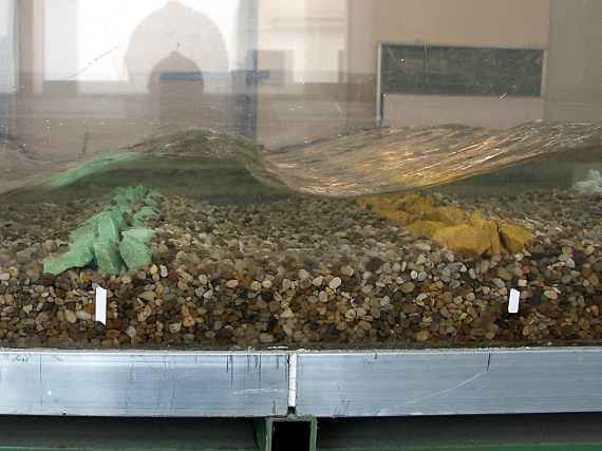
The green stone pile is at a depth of 1.51 m.
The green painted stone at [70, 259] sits 1.49 m from the camera.
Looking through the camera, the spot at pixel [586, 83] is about 1.70 m away.
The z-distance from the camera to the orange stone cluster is 1.56 m.
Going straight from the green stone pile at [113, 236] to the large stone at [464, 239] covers 0.47 m.
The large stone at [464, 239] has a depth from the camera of 1.55 m.
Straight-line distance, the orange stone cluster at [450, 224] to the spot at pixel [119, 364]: 0.48 m.
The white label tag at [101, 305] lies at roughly 1.48 m from the camera.
